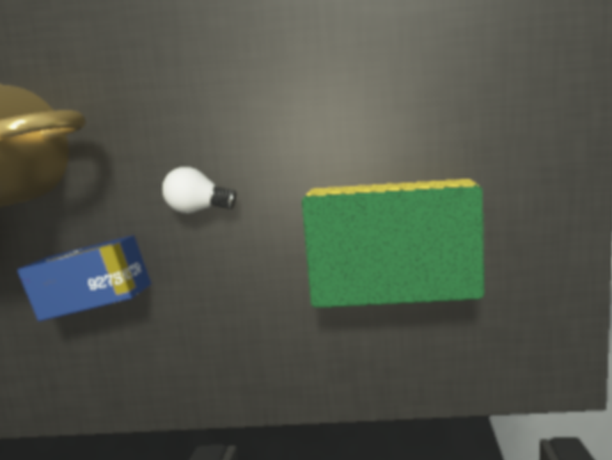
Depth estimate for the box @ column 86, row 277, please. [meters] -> 0.396
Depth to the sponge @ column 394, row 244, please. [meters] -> 0.360
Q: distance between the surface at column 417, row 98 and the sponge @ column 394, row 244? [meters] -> 0.099
